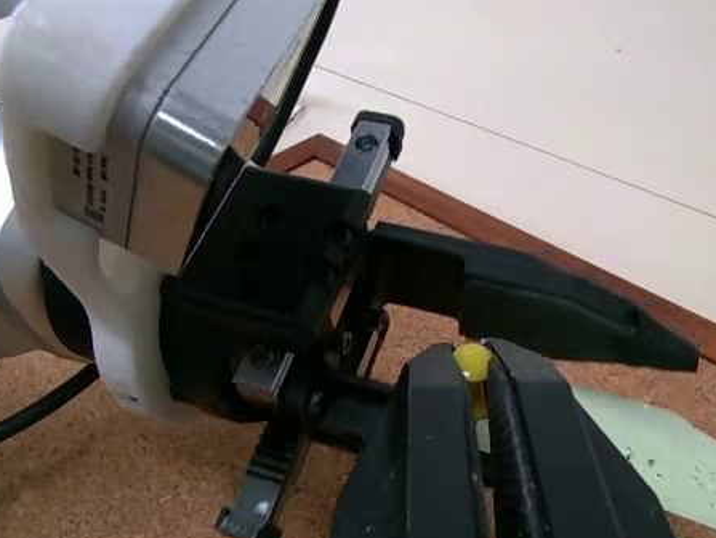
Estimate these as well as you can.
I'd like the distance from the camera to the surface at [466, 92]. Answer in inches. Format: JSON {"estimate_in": 17.2}
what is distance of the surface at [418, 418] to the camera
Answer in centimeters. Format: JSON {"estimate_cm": 7.1}
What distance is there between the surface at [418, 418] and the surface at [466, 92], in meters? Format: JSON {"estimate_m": 0.397}
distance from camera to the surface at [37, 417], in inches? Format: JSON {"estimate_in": 7.5}
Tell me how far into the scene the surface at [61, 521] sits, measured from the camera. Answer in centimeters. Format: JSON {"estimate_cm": 19.6}
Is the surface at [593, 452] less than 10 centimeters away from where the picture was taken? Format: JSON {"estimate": true}
